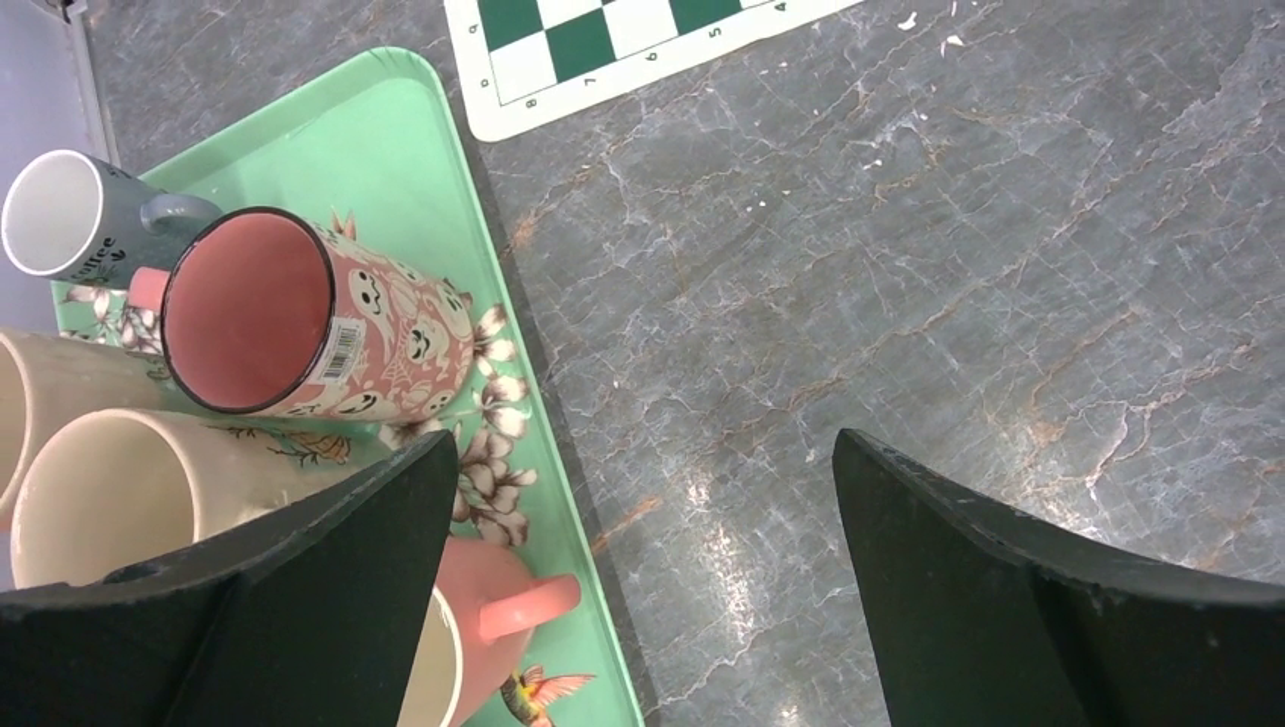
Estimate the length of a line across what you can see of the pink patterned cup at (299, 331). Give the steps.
Actual size: about 7.8 cm
Opposite edges: (296, 416), (305, 222)
Size in the image = sqrt((305 - 296)^2 + (416 - 222)^2) = 194 px
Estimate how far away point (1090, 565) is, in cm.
7.4
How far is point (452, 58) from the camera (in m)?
0.399
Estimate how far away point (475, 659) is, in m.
0.247
